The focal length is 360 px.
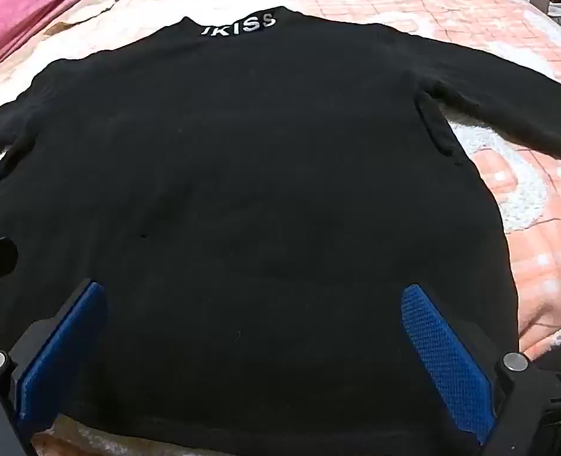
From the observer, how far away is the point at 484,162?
0.796 ft

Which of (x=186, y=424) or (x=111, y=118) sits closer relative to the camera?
(x=186, y=424)

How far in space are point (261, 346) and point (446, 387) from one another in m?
0.118

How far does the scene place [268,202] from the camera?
23.4 centimetres

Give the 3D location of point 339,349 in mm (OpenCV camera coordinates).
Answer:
(31, 64, 181)

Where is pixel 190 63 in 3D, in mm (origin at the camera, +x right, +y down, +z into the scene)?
(-96, -175, 351)

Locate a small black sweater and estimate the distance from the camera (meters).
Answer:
(234, 179), 0.247 meters

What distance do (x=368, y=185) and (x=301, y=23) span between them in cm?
26.3

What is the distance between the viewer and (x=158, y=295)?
0.675 ft

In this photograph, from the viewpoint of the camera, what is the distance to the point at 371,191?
0.230 m

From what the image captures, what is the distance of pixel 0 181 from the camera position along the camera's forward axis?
25.5 centimetres

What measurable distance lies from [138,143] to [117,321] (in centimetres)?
15.2

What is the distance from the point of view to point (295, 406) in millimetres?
172

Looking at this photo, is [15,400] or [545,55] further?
[545,55]

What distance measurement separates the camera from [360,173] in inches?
9.44

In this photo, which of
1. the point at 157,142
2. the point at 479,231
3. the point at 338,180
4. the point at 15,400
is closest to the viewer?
the point at 15,400

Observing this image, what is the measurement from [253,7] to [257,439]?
0.538 m

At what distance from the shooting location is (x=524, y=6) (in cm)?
44.3
